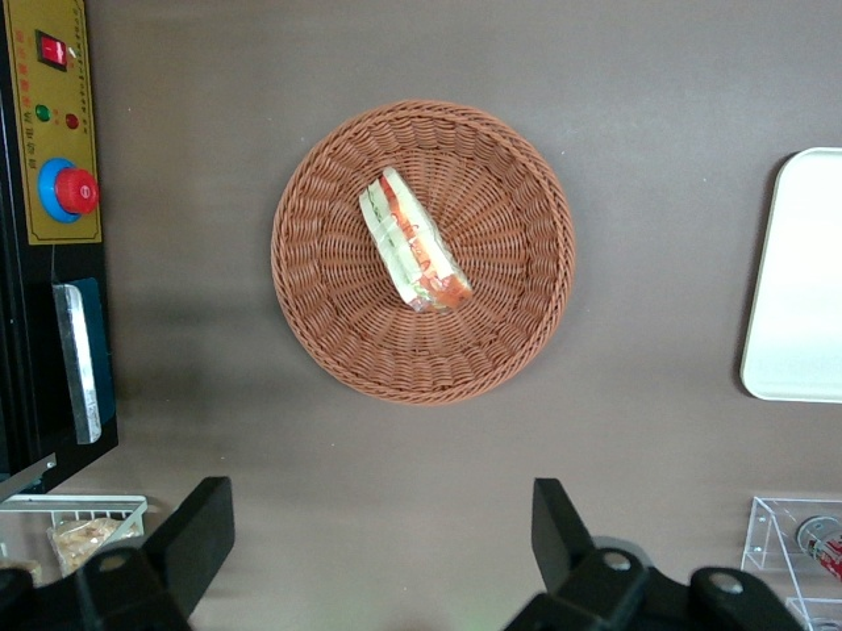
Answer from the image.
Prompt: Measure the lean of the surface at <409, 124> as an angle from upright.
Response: 32 deg

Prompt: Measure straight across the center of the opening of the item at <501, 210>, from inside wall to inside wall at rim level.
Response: 27 cm

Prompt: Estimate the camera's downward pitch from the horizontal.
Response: 78 deg

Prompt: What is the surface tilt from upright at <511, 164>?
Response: 25 deg

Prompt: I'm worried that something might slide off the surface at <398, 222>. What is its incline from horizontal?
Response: 45 deg

